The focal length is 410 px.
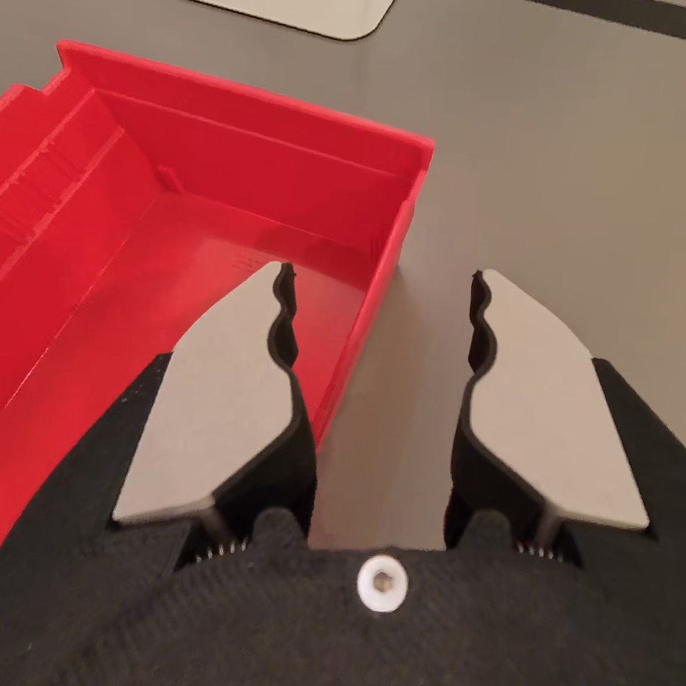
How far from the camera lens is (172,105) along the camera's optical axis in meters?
0.23

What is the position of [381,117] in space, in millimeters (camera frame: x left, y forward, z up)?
(-32, 315, 185)

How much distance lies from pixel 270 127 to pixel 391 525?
0.725 feet

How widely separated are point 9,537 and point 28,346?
0.25 meters

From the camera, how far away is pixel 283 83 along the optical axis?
0.34 metres

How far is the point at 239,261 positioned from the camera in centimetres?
28.3

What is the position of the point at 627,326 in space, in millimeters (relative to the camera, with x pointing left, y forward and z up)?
(-181, 244, 11)

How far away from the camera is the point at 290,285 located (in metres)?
0.12

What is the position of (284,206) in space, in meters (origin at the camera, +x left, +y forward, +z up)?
(0.037, 0.269, 0.092)

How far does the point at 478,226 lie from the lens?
27.6 centimetres

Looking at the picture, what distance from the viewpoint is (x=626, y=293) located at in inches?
9.86

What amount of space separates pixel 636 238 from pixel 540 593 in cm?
29.6

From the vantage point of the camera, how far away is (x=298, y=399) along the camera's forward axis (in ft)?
0.27

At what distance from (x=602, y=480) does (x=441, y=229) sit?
0.786 ft

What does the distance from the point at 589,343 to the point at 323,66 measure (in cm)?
31.1

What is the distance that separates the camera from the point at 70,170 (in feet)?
0.82

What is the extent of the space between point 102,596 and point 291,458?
0.095 feet

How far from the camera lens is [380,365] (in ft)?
0.84
